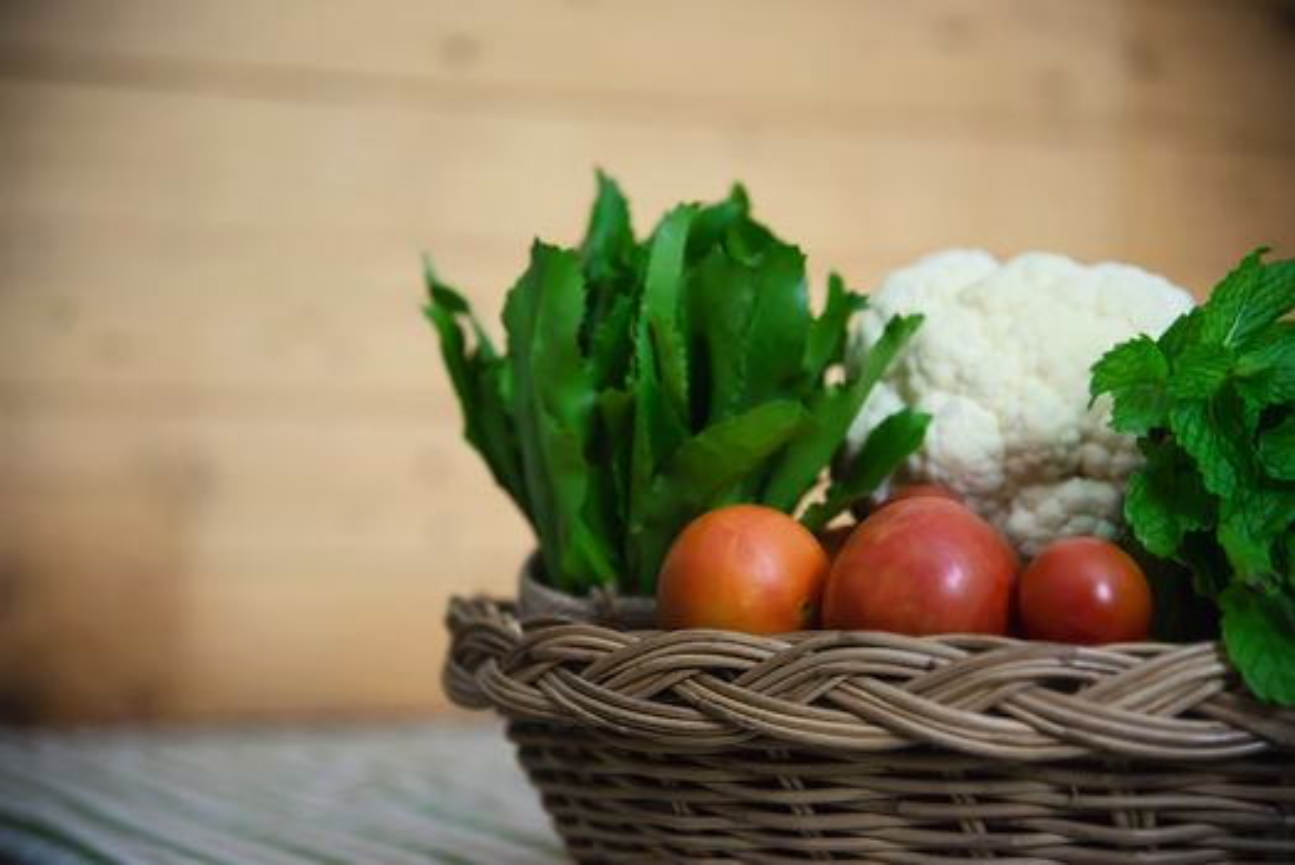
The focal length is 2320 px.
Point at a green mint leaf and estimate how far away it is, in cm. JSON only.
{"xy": [1167, 500], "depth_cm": 77.6}
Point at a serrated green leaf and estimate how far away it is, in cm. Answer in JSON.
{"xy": [554, 413], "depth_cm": 89.3}
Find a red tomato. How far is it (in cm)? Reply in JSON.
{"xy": [923, 572], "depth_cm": 75.6}
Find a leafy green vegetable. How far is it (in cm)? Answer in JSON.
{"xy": [666, 389], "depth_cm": 87.7}
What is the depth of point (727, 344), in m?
0.892
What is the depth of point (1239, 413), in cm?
76.5
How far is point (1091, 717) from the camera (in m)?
0.708
